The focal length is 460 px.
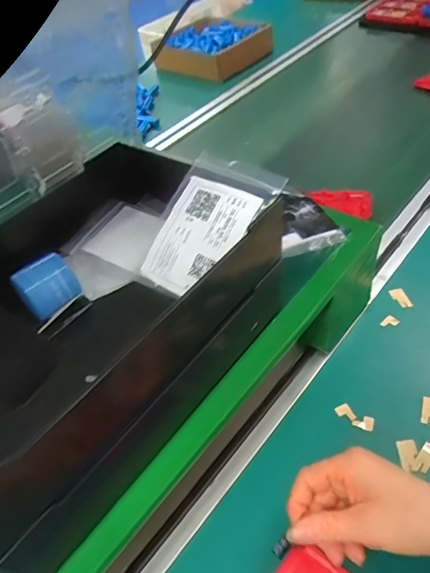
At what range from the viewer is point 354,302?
1.651 feet

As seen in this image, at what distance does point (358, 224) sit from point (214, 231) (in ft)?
0.62

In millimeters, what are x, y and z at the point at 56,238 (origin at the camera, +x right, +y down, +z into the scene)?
(-133, -40, 390)

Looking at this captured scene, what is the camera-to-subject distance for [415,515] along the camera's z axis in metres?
0.29

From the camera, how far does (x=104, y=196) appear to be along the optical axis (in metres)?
0.39

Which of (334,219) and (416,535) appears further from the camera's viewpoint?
(334,219)

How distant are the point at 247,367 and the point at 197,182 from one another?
16.3 cm

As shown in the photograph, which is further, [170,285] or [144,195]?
[144,195]

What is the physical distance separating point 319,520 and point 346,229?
0.828 feet

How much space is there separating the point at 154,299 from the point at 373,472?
188 millimetres

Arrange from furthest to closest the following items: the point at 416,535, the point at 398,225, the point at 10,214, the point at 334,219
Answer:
the point at 398,225
the point at 334,219
the point at 10,214
the point at 416,535

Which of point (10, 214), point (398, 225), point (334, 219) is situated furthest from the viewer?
point (398, 225)

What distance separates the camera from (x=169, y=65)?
1018 millimetres

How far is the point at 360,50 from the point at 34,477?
41.73 inches

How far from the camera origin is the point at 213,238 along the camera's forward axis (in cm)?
30.6

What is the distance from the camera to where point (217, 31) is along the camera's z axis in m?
1.03

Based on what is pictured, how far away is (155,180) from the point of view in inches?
15.42

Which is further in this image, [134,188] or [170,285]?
[134,188]

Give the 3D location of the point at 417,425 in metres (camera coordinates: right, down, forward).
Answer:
(0.181, 0.124, 0.411)

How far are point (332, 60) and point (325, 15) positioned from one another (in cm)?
22.9

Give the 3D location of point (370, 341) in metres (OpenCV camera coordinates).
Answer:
(0.161, 0.056, 0.477)

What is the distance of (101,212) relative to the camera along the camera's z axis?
37.6cm

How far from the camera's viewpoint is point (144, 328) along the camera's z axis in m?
0.31
